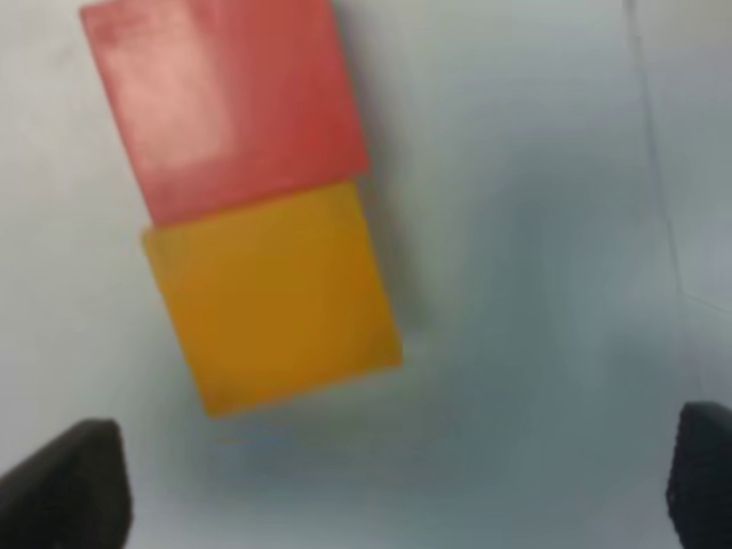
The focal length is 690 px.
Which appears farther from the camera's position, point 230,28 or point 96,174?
point 96,174

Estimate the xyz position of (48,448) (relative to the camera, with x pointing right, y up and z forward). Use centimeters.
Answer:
(-4.7, -2.6, 10.4)

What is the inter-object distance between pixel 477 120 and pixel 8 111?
0.115 meters

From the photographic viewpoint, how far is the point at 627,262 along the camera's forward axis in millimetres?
192

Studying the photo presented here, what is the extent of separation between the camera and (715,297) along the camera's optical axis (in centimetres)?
19.6

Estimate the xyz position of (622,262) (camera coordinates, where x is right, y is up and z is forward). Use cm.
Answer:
(6.9, 0.4, 19.1)

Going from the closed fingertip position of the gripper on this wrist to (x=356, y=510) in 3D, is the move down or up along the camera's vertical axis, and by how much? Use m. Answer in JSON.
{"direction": "down", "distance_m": 0.037}

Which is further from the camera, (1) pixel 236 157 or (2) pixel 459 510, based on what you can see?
(2) pixel 459 510

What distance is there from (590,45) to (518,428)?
0.343 feet

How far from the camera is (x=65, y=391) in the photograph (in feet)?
0.601

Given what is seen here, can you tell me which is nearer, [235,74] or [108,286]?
[235,74]

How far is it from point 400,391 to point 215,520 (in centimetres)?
6.3

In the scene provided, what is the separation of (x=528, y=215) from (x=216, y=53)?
0.305 feet

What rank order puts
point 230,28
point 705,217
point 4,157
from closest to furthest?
point 230,28 < point 4,157 < point 705,217

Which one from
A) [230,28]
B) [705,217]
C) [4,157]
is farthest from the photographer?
[705,217]

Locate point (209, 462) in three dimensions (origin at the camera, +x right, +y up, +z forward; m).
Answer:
(-0.043, -0.051, 0.191)

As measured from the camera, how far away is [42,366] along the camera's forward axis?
18.1 centimetres

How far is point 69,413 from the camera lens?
0.605 feet

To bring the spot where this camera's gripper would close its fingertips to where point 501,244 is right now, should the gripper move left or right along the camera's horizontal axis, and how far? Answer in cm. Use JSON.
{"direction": "right", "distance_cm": 3.3}

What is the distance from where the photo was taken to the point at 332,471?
0.195 metres

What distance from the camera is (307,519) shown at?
0.197m

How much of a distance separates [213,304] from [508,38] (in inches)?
3.92

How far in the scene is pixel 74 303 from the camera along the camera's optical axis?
0.586 ft

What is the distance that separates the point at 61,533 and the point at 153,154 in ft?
0.231

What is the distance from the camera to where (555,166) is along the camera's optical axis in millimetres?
184

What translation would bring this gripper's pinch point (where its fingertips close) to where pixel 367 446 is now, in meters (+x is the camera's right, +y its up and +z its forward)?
(-0.003, -0.018, 0.075)

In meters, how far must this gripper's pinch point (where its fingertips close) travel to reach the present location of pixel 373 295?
0.037
